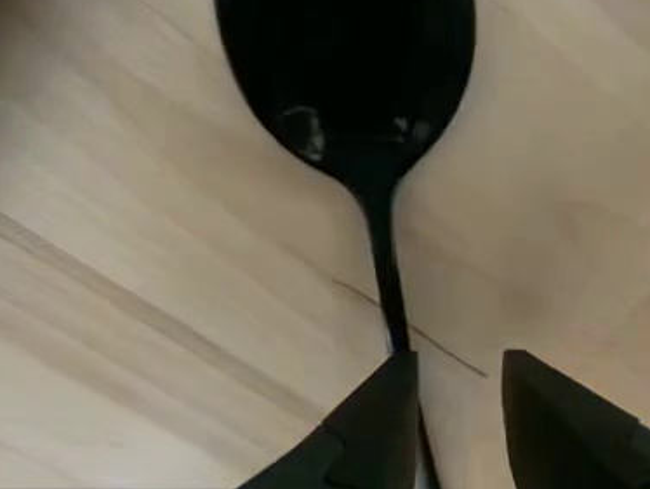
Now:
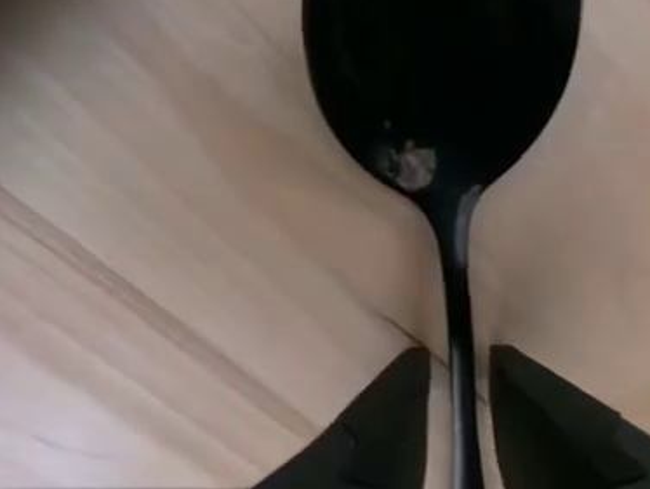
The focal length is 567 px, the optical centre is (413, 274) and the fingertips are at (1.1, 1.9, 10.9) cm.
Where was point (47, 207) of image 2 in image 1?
[32, 220]
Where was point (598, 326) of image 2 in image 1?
[552, 268]
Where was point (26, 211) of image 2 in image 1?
[17, 227]
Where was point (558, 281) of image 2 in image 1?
[504, 225]
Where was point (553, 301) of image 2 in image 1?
[502, 247]
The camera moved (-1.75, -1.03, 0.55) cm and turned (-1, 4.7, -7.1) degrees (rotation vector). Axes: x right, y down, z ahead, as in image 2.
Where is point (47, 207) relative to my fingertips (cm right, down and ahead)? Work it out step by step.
Match in image 1: (32, 220)
Lens distortion: small
Corrected for the turn = (32, 220) rotated by (1, -4.7, 7.1) degrees = (-30, 154)
Shift in x = -30 - 47 = -77 px
Pixels from centre = -30 - 413 = -443 px
Depth = (focal length * move right - pixels from centre * move ahead) / shift = (567 * (-1.75) - (-443) * 0.55) / (-77) = (-992.25 - (-243.65)) / (-77) = -748.6 / (-77) = 9.7 cm
Right of the camera = (x - centre x) * depth / focal length = (47 - 413) * 9.7 / 567 = -6.3 cm
Down from the camera = (y - centre y) * depth / focal length = (207 - 274) * 9.7 / 567 = -1.1 cm
Offset = (right, down, depth) - fingertips = (-6.3, -1.1, 9.7) - (1.1, 1.9, 10.9) = (-7.4, -3.0, -1.2) cm
Is that point where the fingertips would close? no
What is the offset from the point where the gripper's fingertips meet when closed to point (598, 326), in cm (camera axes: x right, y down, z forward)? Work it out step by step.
Match in image 1: (552, 268)
Lens distortion: small
Corrected for the turn = (552, 268) rotated by (1, -4.7, 7.1) degrees = (504, 272)
Shift in x = 504 - 598 = -94 px
Pixels from centre = 504 - 413 = 91 px
Depth = (focal length * move right - pixels from centre * move ahead) / shift = (567 * (-1.75) - 91 * 0.55) / (-94) = (-992.25 - 50.05) / (-94) = -1042.3 / (-94) = 11.1 cm
Right of the camera = (x - centre x) * depth / focal length = (598 - 413) * 11.1 / 567 = 3.6 cm
Down from the camera = (y - centre y) * depth / focal length = (326 - 274) * 11.1 / 567 = 1.0 cm
Offset = (right, down, depth) - fingertips = (3.6, 1.0, 11.1) - (1.1, 1.9, 10.9) = (2.5, -0.9, 0.2) cm
Is that point where the fingertips would close? maybe
